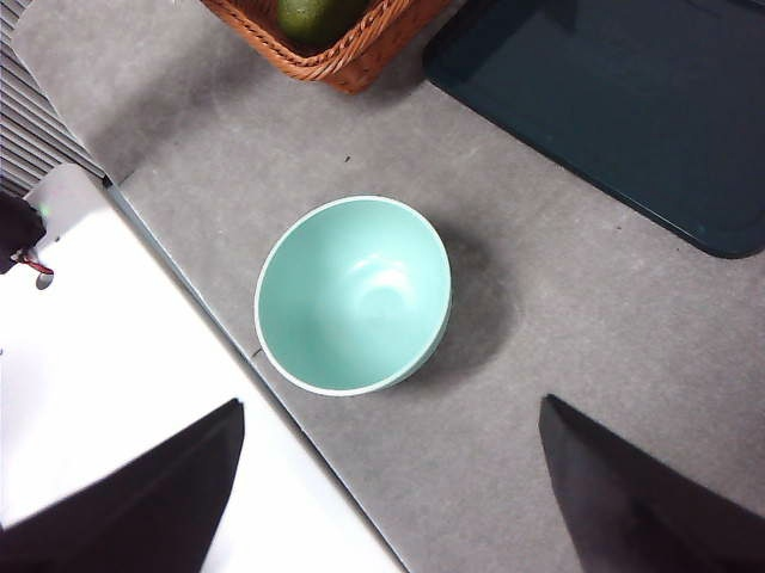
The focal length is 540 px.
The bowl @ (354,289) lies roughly 24.1 centimetres from the fingertips.
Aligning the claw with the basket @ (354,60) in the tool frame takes 2.7 centimetres to the left and 8.2 centimetres up.
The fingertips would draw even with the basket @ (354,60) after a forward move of 30.6 centimetres.
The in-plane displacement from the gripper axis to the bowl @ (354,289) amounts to 2.6 centimetres to the left and 6.1 centimetres down.
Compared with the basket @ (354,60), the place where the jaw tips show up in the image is lower.
